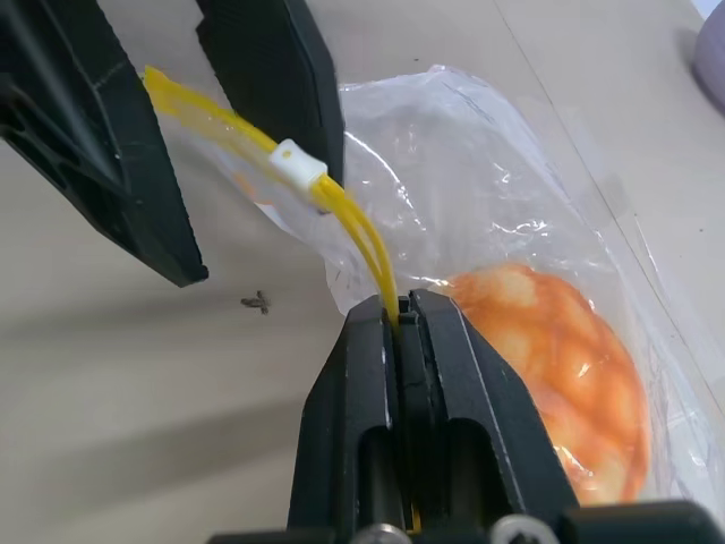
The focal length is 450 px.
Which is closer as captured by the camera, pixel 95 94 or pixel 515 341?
pixel 95 94

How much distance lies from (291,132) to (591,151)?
0.212 m

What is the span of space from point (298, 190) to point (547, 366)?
3.00 inches

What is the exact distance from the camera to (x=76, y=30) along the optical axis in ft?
0.215

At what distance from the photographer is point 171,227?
0.282 feet

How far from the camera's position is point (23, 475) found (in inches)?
4.03

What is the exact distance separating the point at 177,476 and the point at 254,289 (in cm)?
5.6

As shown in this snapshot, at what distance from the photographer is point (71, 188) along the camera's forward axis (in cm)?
8.5

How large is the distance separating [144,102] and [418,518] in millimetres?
79

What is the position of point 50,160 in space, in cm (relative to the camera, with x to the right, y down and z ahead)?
(-5.4, -1.9, 7.9)

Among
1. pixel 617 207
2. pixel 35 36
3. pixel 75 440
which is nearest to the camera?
pixel 35 36

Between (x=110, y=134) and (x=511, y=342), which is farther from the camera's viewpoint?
(x=511, y=342)

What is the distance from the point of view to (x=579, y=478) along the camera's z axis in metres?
0.102

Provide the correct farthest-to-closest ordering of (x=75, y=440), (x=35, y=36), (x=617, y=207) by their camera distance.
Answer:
(x=617, y=207), (x=75, y=440), (x=35, y=36)

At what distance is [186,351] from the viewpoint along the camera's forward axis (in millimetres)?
128

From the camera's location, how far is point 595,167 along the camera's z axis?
0.243 m

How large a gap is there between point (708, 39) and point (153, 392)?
0.519 m

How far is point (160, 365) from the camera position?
0.124 meters

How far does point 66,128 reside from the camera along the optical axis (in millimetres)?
70

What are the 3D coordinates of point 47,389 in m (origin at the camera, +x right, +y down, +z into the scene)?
(-0.077, 0.030, 0.111)

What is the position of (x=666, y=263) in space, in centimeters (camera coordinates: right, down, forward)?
(16.4, -0.3, 23.0)

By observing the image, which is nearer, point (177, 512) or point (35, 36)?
point (35, 36)
